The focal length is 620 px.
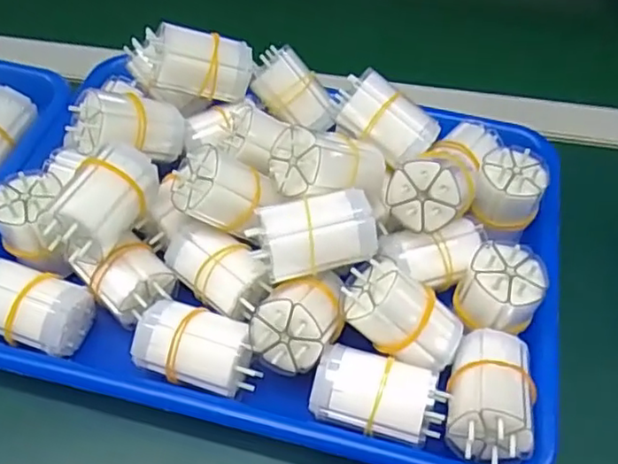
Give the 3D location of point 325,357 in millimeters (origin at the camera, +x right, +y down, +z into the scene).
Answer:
(8, 62, 305)

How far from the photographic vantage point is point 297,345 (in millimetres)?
302

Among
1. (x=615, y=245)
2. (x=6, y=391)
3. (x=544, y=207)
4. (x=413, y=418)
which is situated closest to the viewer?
(x=413, y=418)

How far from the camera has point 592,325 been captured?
37.1 cm

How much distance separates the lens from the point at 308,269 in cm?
31.4

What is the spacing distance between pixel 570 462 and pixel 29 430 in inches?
11.17

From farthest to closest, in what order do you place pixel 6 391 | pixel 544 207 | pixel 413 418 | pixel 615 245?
1. pixel 615 245
2. pixel 544 207
3. pixel 6 391
4. pixel 413 418

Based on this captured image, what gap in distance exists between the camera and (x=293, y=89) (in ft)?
1.31

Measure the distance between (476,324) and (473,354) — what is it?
0.02m

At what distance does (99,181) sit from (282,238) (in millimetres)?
99

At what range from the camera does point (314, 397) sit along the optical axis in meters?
0.30

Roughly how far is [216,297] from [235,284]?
0.01 m

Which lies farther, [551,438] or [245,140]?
[245,140]

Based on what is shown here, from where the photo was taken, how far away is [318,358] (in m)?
0.30

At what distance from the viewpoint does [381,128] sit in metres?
0.37

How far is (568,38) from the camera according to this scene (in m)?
1.11

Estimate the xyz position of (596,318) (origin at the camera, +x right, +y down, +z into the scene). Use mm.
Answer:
(174, 52, 374)

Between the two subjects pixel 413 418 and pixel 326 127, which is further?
pixel 326 127

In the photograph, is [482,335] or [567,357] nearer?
[482,335]

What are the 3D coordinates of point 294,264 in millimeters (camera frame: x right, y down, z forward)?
(-7, 16, 310)

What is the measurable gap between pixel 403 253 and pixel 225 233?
0.332ft

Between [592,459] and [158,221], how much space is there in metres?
0.27

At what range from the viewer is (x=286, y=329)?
300mm
